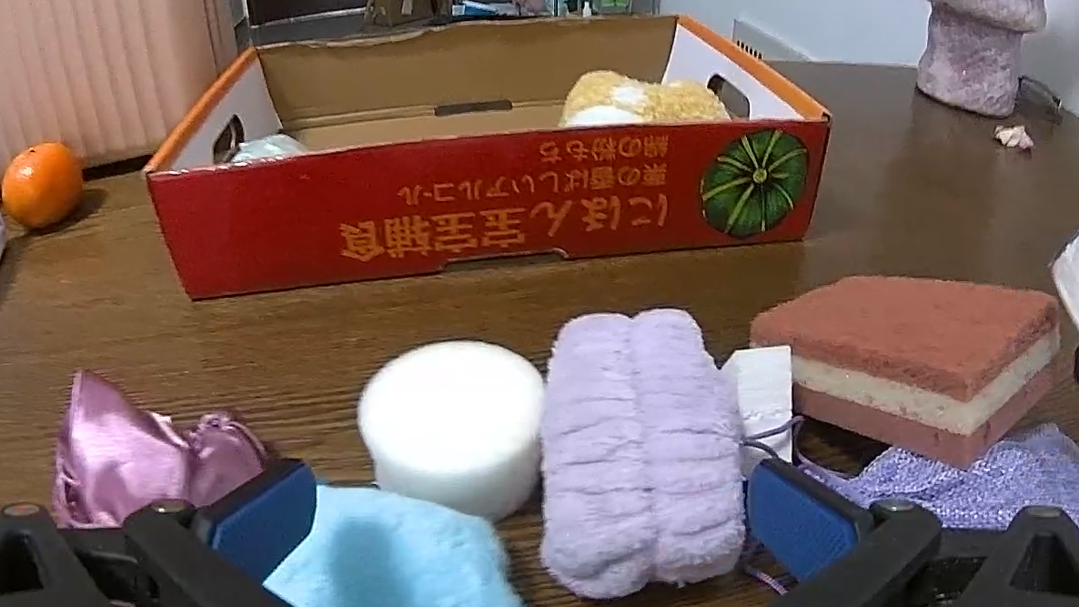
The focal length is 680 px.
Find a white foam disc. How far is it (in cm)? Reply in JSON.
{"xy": [452, 422], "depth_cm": 20.0}
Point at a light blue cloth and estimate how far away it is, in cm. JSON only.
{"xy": [402, 586], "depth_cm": 15.3}
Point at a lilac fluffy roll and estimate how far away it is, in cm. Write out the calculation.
Position in the image: (643, 463)
Opposite edges: (542, 455), (742, 453)
Apparent span = sqrt((742 - 542)**2 + (455 - 453)**2) = 200 px
Actual span ~ 5.4 cm
Distance from the camera = focal length * actual span / apparent span = 680 * 5.4 / 200 = 18.4 cm
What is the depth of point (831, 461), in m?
0.22
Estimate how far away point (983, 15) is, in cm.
47.5
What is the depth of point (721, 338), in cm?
28.0
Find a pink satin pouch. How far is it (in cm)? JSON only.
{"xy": [129, 459], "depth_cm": 16.2}
